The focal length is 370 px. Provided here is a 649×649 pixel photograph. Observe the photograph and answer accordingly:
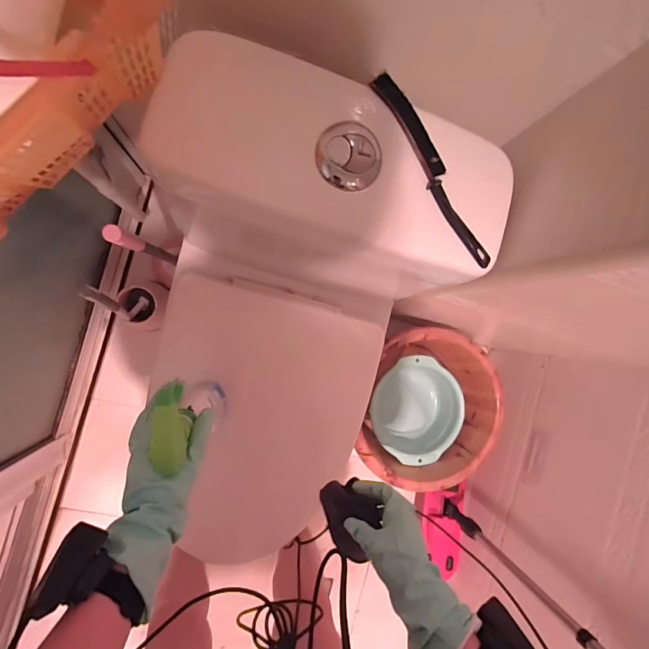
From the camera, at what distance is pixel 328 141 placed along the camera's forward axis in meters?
0.367

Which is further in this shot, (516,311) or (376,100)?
(516,311)

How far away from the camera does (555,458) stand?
0.891 m

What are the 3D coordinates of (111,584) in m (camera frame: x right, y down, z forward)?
(-0.195, 0.238, 0.339)

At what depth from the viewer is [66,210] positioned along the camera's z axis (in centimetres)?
73.4

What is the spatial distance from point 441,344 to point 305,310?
413 millimetres

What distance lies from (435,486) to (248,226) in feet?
2.559

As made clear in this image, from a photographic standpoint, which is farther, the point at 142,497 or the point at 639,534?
the point at 639,534

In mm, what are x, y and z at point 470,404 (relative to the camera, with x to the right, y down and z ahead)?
(413, 227, 1046)

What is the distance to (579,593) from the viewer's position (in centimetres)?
74.8

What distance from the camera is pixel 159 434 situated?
392mm

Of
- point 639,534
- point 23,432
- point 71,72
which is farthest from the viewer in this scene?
point 23,432

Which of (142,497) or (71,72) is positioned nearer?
(71,72)

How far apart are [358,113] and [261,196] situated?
18.7 centimetres

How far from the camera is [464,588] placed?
1000 mm

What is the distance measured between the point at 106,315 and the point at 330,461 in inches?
28.78

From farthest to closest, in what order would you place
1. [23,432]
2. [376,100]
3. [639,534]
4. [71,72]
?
[23,432]
[639,534]
[376,100]
[71,72]

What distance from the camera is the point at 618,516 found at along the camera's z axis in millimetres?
708

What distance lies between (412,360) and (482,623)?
661 millimetres

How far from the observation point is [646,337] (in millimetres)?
712

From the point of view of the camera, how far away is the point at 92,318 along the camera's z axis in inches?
37.73

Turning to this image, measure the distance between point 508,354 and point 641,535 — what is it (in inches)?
21.95

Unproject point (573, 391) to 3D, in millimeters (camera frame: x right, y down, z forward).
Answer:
(600, 161, 892)
